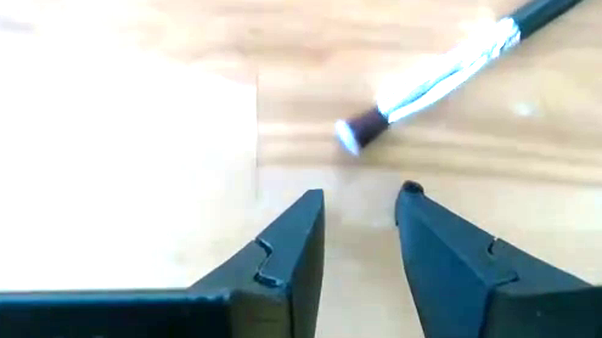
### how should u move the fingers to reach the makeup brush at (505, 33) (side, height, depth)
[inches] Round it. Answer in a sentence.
Reaching the makeup brush at (505, 33) means the fingers travel 1 inch right, 2 inches up and 1 inch forward.

